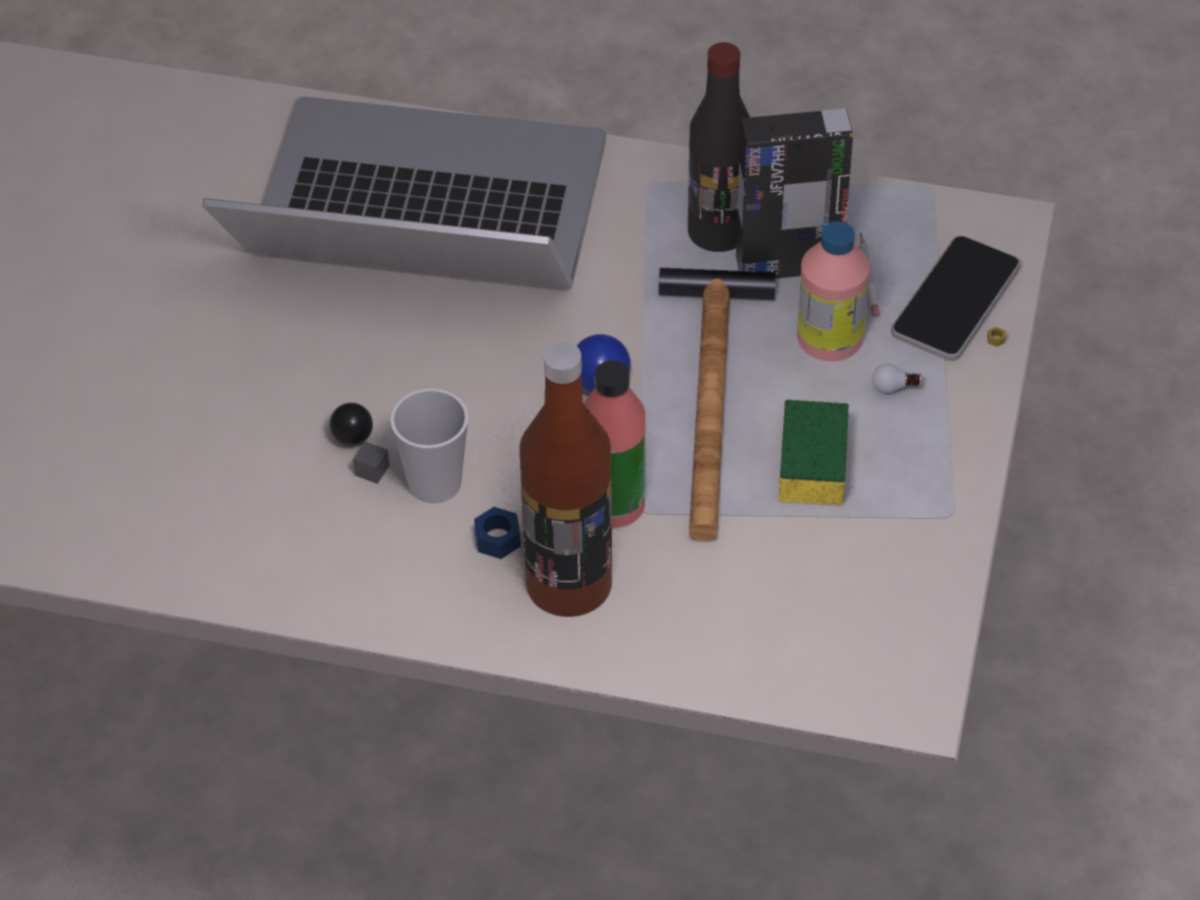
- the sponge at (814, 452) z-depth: 259cm
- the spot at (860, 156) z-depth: 378cm
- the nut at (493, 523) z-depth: 259cm
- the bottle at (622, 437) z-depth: 250cm
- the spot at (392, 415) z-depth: 256cm
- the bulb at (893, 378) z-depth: 267cm
